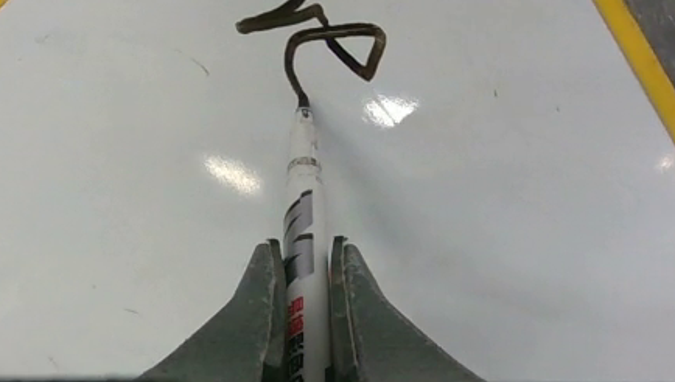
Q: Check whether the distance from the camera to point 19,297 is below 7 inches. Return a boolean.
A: false
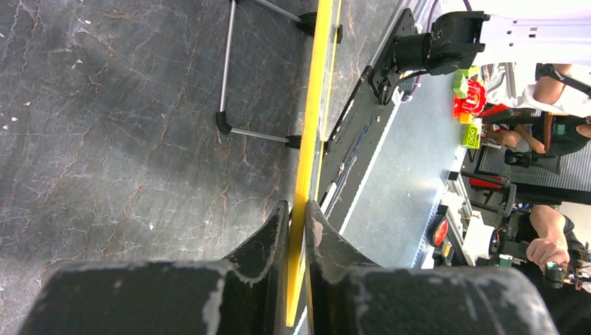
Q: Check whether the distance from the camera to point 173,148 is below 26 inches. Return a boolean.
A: true
